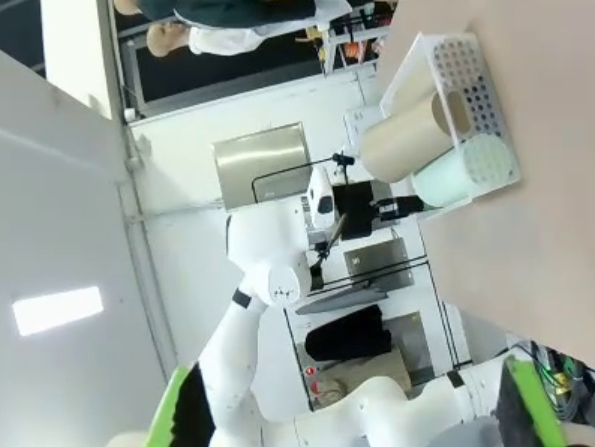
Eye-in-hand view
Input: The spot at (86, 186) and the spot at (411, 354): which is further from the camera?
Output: The spot at (411, 354)
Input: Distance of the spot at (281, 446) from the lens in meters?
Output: 1.05 m
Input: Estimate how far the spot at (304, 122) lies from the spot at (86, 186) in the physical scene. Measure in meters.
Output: 1.83 m
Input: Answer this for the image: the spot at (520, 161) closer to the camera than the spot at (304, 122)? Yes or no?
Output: Yes
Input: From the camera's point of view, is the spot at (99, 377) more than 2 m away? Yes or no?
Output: Yes
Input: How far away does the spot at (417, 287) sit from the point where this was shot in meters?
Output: 4.33 m
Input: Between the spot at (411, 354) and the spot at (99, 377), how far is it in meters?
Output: 2.48 m
